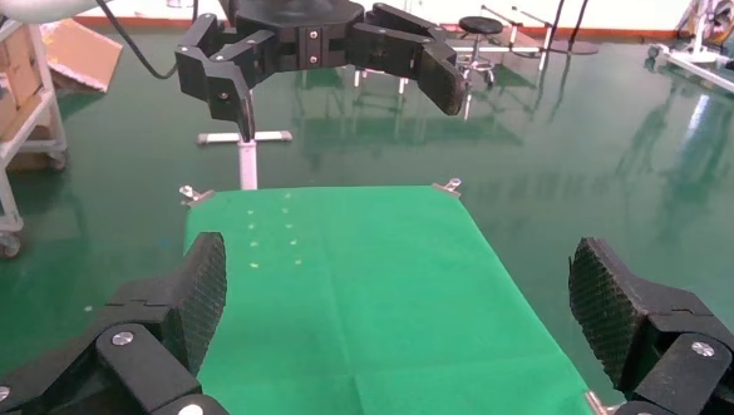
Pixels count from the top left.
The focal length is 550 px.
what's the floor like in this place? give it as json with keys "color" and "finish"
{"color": "green", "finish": "shiny"}

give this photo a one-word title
grippers

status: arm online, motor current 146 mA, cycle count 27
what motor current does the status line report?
146 mA

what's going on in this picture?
a black gripper hangs over a table covered with a clipped-down green cloth, with another black gripper across from it and a stool and carts in the room behind.

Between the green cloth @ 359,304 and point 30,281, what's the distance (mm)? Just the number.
1436

